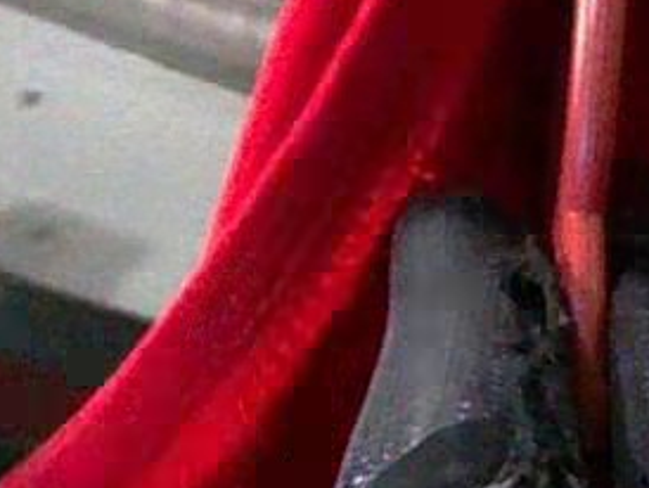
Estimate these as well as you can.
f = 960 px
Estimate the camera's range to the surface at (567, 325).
69 mm
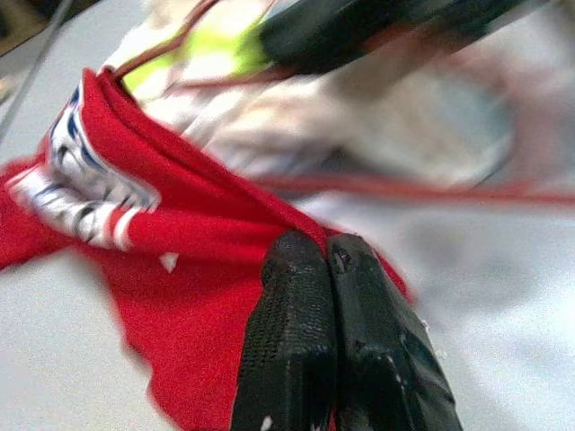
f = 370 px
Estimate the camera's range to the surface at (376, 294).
66 mm
